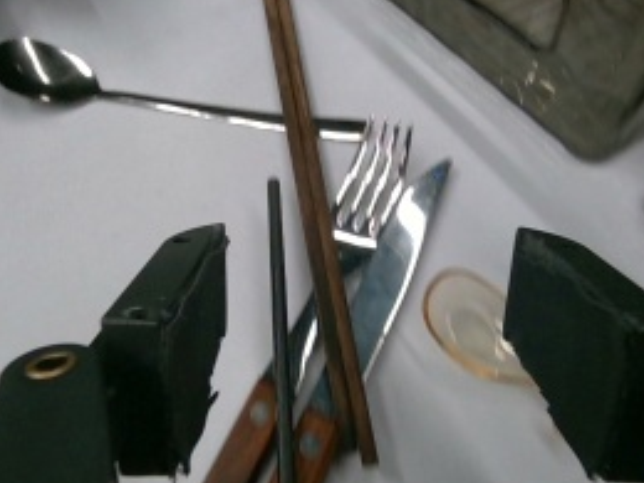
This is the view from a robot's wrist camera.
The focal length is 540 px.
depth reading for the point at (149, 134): 24 centimetres
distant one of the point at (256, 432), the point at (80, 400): the point at (256, 432)
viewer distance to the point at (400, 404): 17 centimetres
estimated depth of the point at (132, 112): 24 centimetres
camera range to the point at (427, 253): 19 centimetres
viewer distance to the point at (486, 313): 18 centimetres
